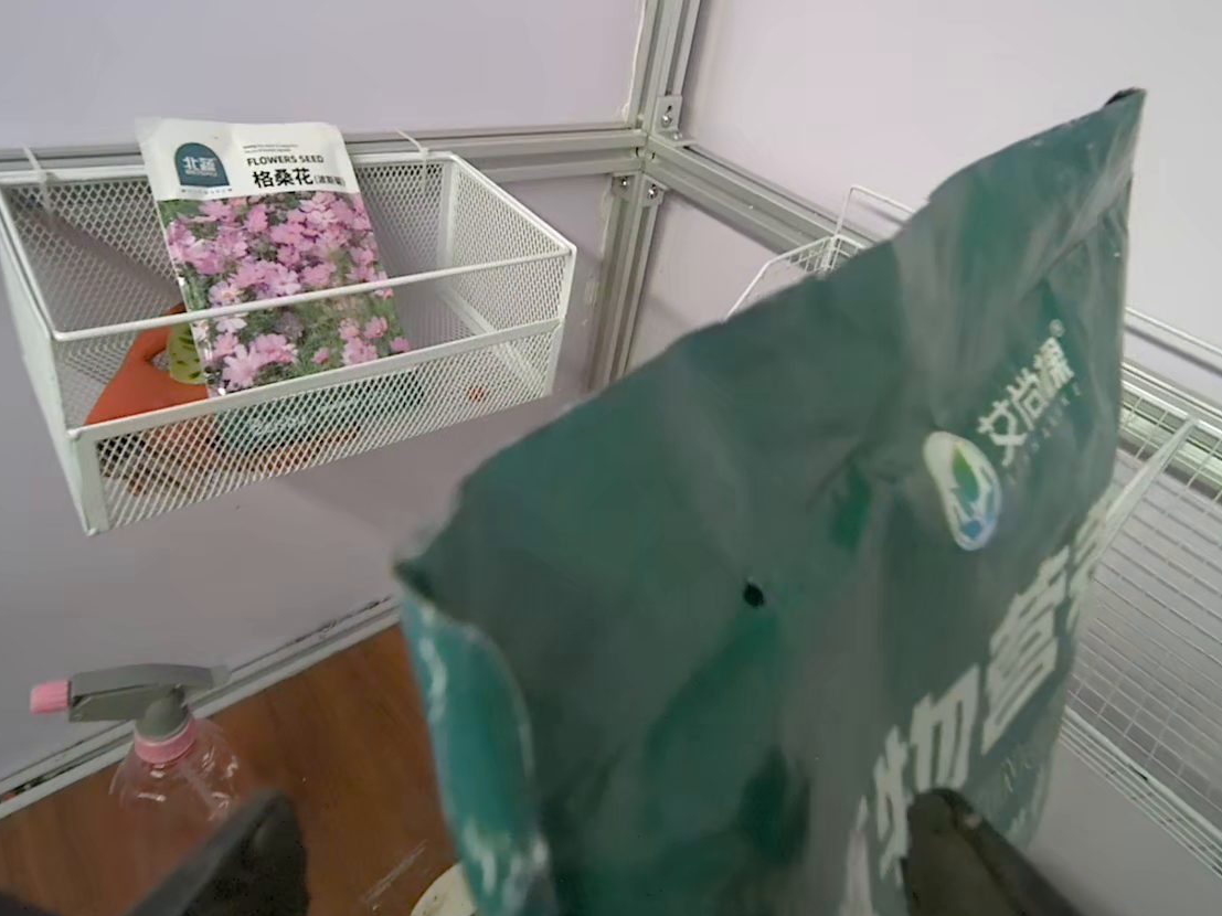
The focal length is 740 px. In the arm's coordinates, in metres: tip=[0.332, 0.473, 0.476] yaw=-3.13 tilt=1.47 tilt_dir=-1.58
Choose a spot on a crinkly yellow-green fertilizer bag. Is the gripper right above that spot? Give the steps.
Crinkly yellow-green fertilizer bag: at (744, 595)
Going straight down, the gripper lands at: (603, 839)
Gap right in the image: about 0.010 m
Gap up in the image: about 0.008 m
Image right, in the arm's axes = (cos(yaw), sin(yaw)) = (cos(-3.13), sin(-3.13)) = (-1.000, -0.012)
Image up, in the arm's axes = (-sin(yaw), cos(yaw)) = (0.012, -1.000)
Move = gap right * image right + gap up * image up = 0.010 * (-1.000, -0.012) + 0.008 * (0.012, -1.000) = (-0.010, -0.008) m
Goal = tip + move = (0.332, 0.473) + (-0.010, -0.008) = (0.322, 0.465) m
Distance to move = sqrt((-0.010)^2 + (-0.008)^2) = 0.013 m
Lined up (within 0.02 m)? 0.013 < 0.02, so yes
